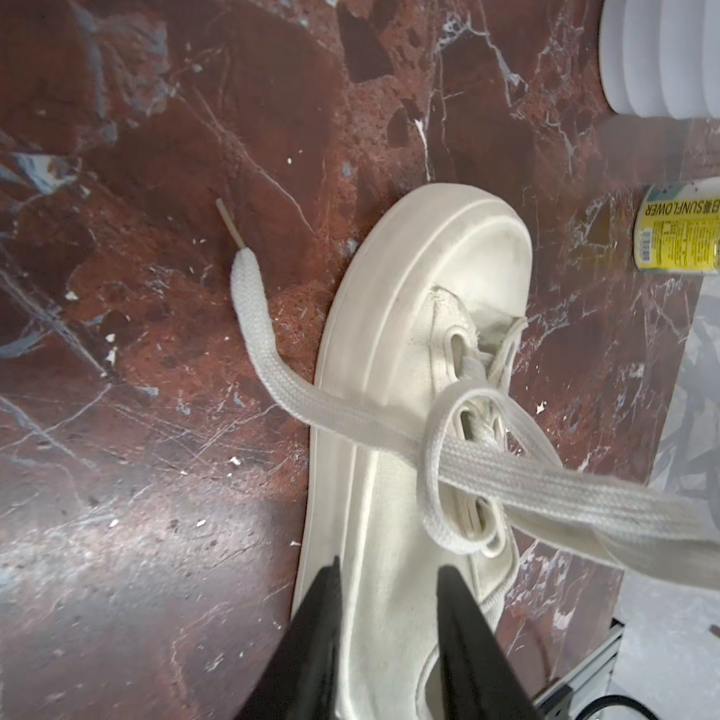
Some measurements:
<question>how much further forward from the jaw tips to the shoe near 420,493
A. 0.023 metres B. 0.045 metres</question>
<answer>B. 0.045 metres</answer>
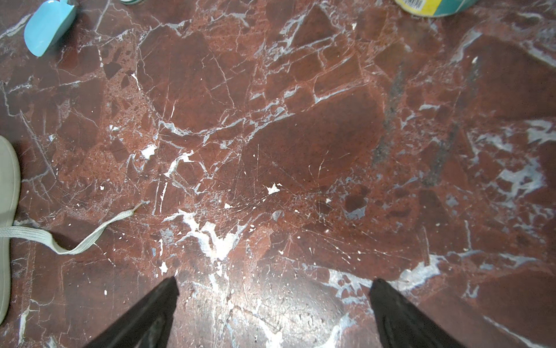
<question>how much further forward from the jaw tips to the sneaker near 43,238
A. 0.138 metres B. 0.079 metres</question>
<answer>A. 0.138 metres</answer>
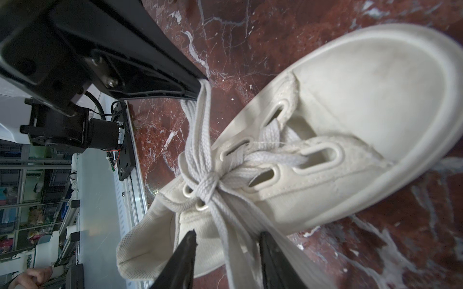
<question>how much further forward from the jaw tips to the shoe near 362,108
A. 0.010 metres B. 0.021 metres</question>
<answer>A. 0.010 metres</answer>
